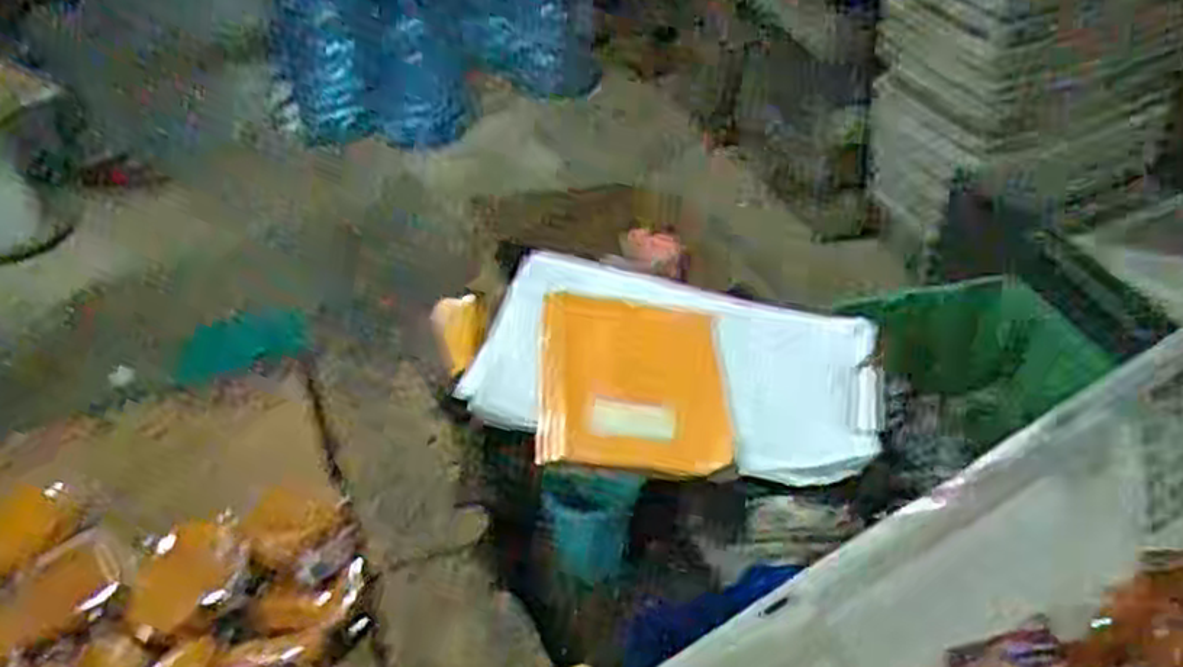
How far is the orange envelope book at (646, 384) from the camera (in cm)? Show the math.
Endpoints: (538, 384), (725, 385)
Physical size ≈ 15.7 cm
Size in the image = √((725 - 538)² + (385 - 384)²) = 187 px
Focal length ≈ 1070 px
Distance from the camera = focal length × physical size / size in the image = 1070 × 15.7 / 187 = 89.8 cm
